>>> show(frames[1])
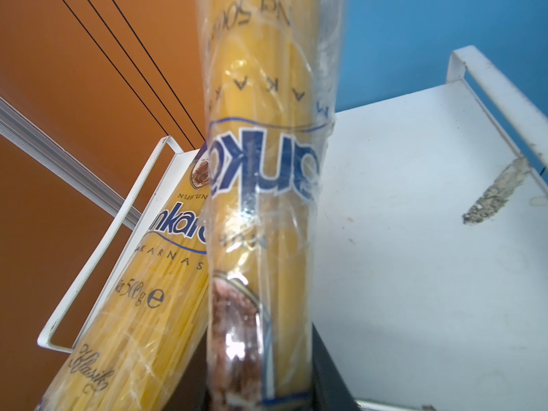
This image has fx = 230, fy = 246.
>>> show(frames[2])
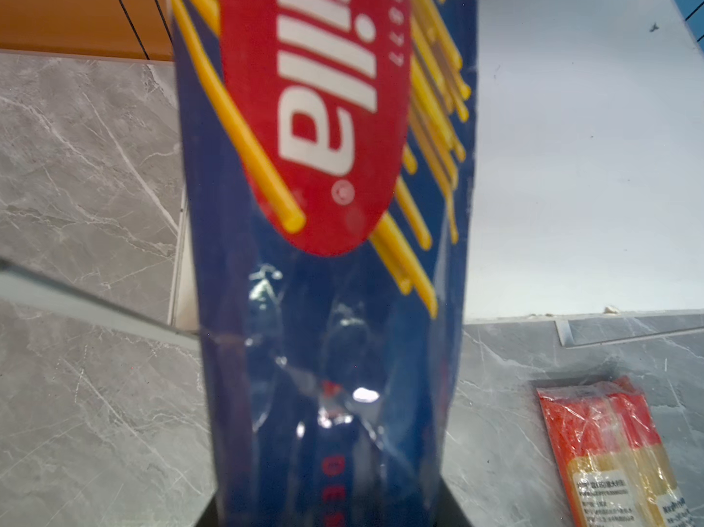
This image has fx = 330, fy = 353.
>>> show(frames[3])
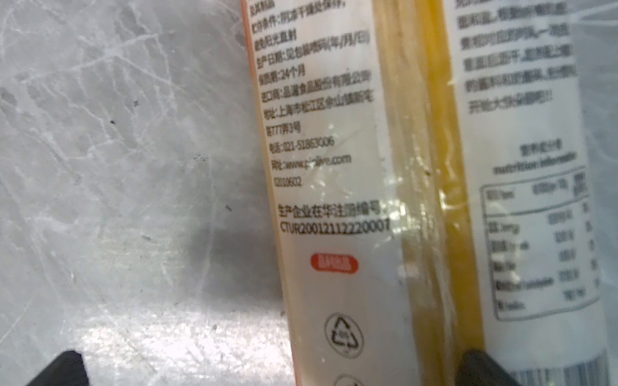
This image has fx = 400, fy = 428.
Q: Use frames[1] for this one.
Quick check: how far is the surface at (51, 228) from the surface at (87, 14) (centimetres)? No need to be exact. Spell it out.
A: forty-nine centimetres
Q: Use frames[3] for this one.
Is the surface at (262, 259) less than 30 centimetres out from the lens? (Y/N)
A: Y
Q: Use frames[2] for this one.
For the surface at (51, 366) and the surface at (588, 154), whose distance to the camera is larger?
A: the surface at (51, 366)
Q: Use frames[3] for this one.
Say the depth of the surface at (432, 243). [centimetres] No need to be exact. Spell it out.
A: ten centimetres
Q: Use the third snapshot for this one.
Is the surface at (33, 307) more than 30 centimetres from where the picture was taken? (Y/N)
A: N
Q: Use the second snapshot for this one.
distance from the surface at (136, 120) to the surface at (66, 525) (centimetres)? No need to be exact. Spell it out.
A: thirty-four centimetres
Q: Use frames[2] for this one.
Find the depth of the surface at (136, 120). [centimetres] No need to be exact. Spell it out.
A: thirty-three centimetres
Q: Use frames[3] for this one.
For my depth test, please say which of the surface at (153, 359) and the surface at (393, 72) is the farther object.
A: the surface at (153, 359)
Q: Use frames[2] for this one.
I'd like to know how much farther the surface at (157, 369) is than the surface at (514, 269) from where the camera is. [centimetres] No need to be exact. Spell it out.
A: twelve centimetres
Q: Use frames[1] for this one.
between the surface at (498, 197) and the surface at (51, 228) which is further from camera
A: the surface at (51, 228)
